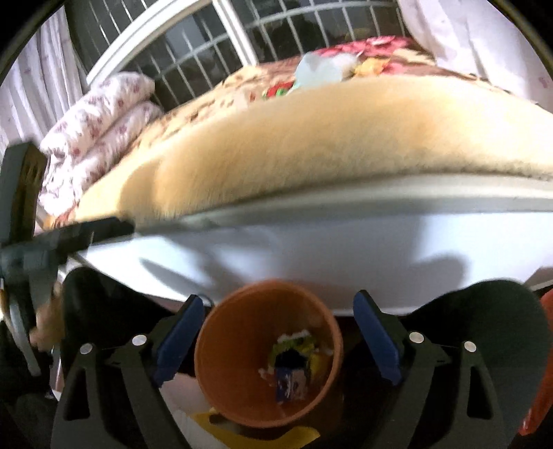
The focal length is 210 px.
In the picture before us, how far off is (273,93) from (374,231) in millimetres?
246

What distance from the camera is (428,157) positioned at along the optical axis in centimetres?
10.6

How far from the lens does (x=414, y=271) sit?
0.869 ft

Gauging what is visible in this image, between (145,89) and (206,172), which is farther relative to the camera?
(145,89)

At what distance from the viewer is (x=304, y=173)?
13.9cm

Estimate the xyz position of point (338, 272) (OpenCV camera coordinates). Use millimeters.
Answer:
(89, 48, 302)

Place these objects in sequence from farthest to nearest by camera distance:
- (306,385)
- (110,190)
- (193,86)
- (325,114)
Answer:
(193,86), (306,385), (110,190), (325,114)

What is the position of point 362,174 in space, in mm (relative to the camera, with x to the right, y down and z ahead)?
(57, -45, 133)

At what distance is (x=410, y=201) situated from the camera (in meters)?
0.144

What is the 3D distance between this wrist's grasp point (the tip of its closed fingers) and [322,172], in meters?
0.087

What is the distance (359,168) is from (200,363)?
0.350m

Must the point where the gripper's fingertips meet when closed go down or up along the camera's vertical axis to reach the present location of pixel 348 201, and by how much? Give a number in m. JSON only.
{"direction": "up", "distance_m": 0.066}

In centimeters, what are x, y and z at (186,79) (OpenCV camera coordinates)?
(-43.2, -75.8, 72.0)

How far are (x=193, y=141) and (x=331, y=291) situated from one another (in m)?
0.313

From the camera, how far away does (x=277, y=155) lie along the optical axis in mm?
135

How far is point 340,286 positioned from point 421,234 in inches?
6.78

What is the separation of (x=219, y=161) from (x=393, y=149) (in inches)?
4.90

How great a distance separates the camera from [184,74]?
696 millimetres

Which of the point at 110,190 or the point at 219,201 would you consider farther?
the point at 110,190

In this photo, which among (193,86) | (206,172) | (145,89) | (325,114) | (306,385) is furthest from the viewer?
(193,86)

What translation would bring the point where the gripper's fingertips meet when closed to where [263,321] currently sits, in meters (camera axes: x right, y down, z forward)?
(-0.033, 0.145, 0.322)

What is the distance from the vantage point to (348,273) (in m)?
0.298

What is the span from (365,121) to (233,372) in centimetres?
45.3

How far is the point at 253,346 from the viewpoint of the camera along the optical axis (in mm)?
451

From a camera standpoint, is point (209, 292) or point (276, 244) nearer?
point (276, 244)

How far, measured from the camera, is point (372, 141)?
0.369 feet

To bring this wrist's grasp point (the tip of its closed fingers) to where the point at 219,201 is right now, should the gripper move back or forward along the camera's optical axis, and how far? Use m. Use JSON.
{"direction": "forward", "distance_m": 0.045}
